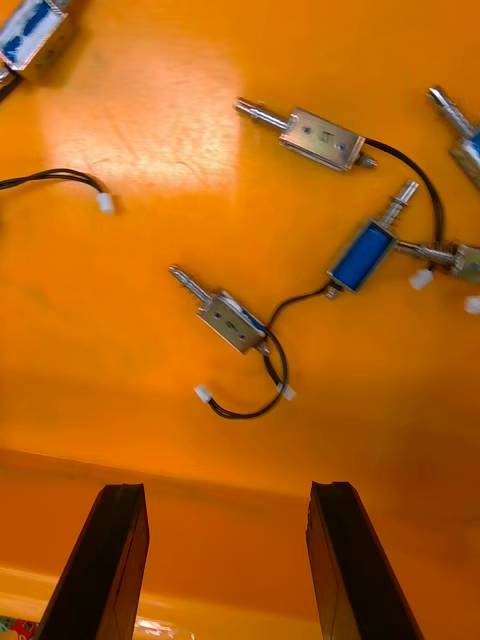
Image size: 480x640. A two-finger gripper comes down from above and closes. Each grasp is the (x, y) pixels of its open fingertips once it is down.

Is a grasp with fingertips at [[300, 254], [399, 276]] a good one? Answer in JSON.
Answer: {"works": true}

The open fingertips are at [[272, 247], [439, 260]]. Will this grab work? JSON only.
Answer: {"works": false, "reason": "blocked"}

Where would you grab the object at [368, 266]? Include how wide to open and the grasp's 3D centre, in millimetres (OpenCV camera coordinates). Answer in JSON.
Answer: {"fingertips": [[345, 324], [376, 161]], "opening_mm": 72, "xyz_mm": [57, -28, 173]}

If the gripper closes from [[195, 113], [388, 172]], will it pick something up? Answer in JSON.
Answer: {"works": true}

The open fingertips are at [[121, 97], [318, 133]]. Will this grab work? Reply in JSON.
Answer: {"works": false, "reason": "finger_hits_object"}

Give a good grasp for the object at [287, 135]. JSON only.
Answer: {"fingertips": [[275, 174], [313, 86]]}

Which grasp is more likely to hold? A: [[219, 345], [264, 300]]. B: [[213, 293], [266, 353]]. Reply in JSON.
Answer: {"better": "A", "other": "too_narrow"}

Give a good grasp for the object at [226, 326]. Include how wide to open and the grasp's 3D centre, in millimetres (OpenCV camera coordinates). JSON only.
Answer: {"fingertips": [[211, 348], [271, 297]], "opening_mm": 39, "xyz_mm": [5, 6, 190]}

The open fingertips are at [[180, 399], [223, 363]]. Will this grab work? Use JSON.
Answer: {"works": true}

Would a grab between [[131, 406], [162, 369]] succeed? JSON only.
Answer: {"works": false, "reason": "misses"}

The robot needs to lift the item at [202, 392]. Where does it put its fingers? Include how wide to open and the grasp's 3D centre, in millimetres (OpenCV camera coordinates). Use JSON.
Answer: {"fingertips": [[211, 422], [241, 383]], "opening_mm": 29, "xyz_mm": [-2, 48, 204]}

